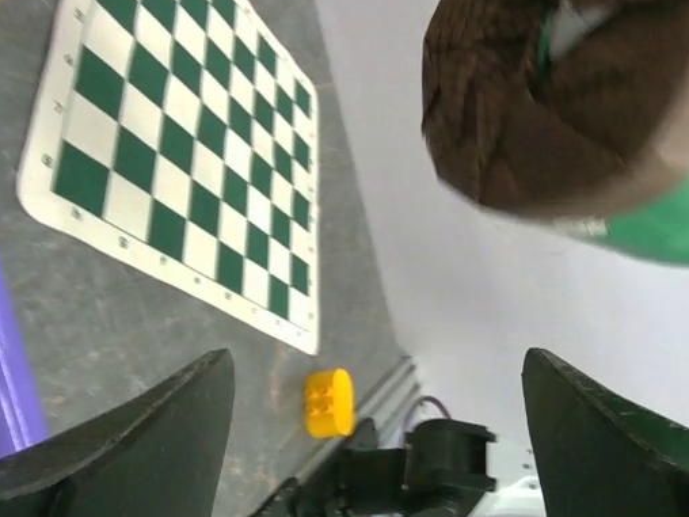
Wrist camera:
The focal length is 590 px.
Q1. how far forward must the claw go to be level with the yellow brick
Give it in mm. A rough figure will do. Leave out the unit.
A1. 190

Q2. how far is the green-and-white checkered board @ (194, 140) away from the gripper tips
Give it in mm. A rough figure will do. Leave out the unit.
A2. 379

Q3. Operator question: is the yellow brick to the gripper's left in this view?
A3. Yes.

